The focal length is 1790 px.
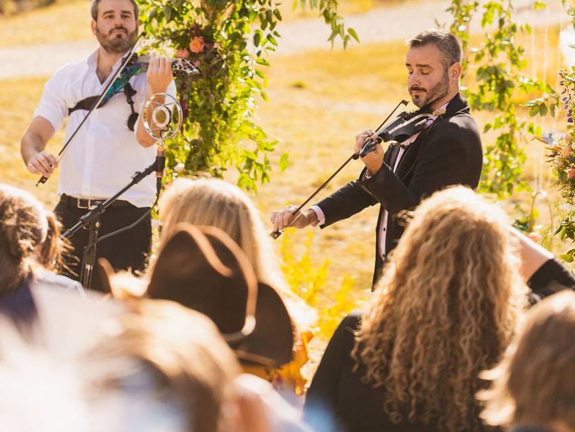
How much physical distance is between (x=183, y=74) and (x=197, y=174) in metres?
1.29

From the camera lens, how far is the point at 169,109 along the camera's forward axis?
803 cm

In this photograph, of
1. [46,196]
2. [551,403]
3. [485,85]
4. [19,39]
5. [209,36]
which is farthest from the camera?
[19,39]

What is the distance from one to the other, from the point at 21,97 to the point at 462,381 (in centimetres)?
2803

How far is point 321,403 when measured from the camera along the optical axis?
4.83 m

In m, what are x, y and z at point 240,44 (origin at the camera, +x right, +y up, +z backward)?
(-0.26, 0.96, -9.99)

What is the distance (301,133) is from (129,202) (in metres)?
20.3

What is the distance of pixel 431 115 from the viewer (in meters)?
7.46

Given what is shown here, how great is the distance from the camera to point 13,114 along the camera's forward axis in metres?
29.2

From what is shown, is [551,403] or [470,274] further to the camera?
[470,274]

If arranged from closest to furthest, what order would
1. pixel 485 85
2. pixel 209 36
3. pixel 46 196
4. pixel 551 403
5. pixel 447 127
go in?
1. pixel 551 403
2. pixel 447 127
3. pixel 209 36
4. pixel 485 85
5. pixel 46 196

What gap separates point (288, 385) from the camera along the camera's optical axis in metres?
5.21

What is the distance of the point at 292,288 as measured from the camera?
11.3 metres

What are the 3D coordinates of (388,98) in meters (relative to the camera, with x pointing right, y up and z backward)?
(2.13, 2.47, -37.70)

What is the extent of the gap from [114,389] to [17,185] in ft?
60.0

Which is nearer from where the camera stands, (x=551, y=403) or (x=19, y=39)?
(x=551, y=403)

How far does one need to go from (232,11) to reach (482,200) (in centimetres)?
533

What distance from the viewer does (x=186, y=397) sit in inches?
112

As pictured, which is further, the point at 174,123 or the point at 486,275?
the point at 174,123

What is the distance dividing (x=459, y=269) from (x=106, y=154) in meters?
4.37

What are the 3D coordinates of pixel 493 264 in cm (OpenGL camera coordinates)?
(53, -13, -462)

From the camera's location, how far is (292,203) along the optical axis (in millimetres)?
20313

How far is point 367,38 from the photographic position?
53.0 m
